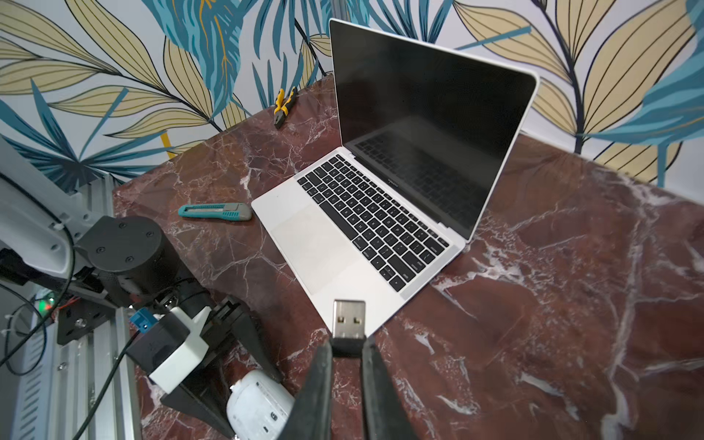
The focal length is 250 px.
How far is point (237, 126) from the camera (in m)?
0.66
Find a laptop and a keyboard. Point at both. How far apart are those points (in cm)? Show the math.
Laptop: pixel (370, 220), depth ~ 39.5 cm
Keyboard: pixel (399, 245), depth ~ 35.9 cm
Gap across the image ~ 5.1 cm
Depth gap = 39.5 - 35.9 = 3.6 cm
Straight-line distance = sqrt(gap across the image**2 + depth gap**2) = sqrt(5.1**2 + 3.6**2) = 6.2 cm
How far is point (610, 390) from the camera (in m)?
0.24
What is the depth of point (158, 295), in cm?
27.4
